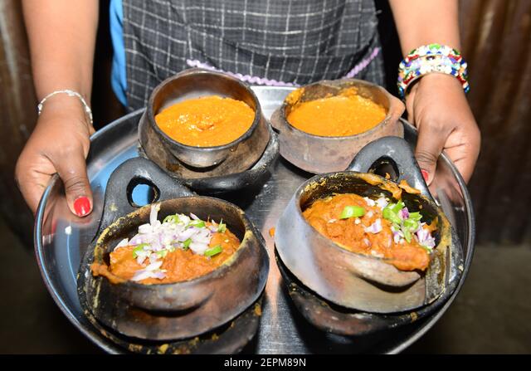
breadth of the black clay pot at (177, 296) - 0.130 m
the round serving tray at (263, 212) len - 0.397 m
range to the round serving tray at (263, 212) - 0.762 m
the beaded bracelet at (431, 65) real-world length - 0.071 m
